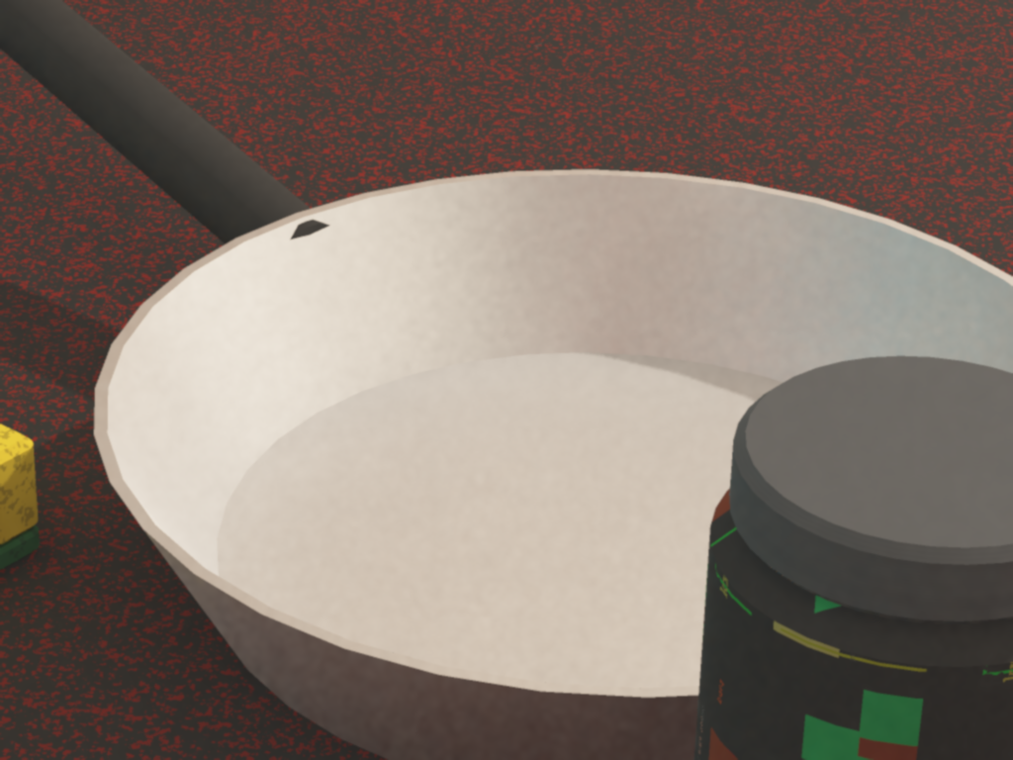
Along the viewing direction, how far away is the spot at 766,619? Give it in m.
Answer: 0.492
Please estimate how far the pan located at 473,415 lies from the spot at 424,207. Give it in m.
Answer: 0.060
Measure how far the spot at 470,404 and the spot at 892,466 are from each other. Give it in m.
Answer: 0.272
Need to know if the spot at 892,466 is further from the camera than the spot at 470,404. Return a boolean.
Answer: false
